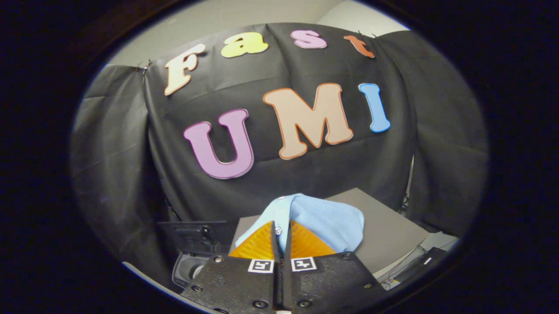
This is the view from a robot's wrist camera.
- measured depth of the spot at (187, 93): 16 inches
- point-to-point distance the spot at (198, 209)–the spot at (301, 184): 19 inches
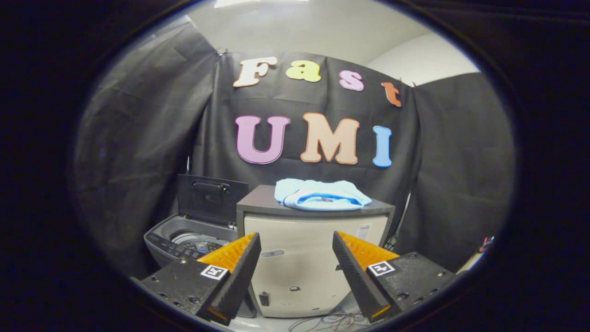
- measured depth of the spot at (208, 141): 27 inches
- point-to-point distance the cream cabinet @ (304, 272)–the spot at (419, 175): 45 inches
